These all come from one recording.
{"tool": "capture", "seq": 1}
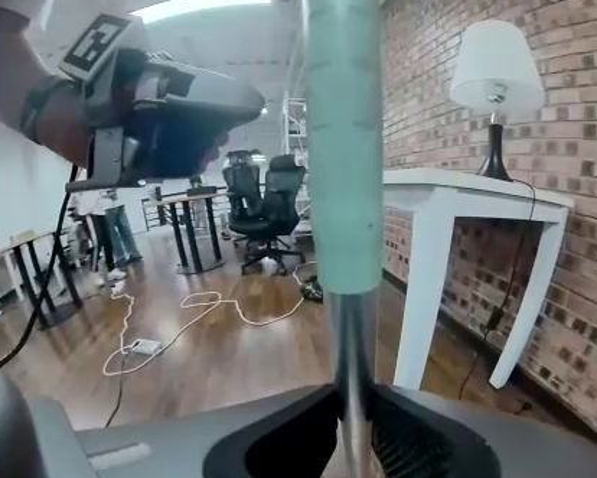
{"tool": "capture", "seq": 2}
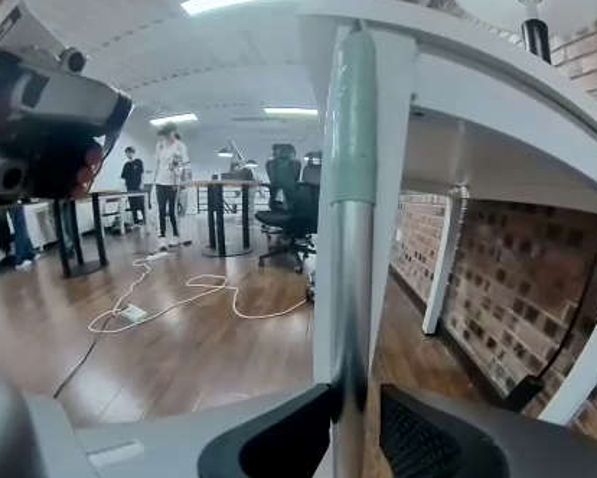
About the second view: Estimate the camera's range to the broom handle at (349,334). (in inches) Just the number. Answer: 3.5
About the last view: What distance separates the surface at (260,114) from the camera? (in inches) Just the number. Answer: 215.5
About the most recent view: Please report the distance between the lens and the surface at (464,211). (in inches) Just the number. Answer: 31.2
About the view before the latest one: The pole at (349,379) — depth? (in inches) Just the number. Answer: 3.4
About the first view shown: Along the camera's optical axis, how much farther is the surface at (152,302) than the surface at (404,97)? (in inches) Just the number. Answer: 16.6
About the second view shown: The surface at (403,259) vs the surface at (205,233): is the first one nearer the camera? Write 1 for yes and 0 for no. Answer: 1
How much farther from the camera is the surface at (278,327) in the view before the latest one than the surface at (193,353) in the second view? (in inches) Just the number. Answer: 13.6
